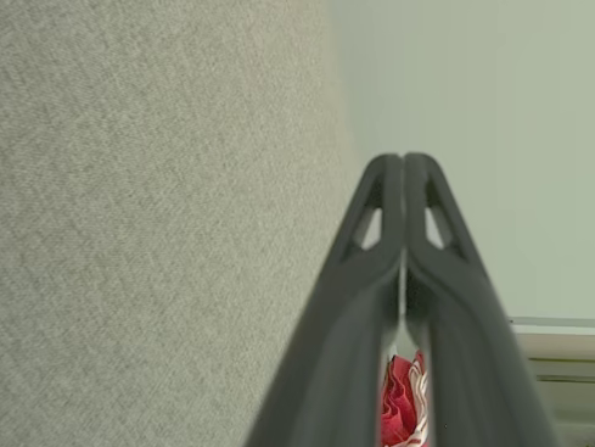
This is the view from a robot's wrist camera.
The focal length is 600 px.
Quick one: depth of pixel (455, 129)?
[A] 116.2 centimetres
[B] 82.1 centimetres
B
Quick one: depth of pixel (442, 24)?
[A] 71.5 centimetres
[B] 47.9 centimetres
A
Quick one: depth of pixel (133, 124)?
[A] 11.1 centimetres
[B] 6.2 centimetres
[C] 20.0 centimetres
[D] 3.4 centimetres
C
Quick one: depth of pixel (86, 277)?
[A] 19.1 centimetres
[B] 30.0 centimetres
A
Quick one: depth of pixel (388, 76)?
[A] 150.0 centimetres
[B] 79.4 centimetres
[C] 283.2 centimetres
B
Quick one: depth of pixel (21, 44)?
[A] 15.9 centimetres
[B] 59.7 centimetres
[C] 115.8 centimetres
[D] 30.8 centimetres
A
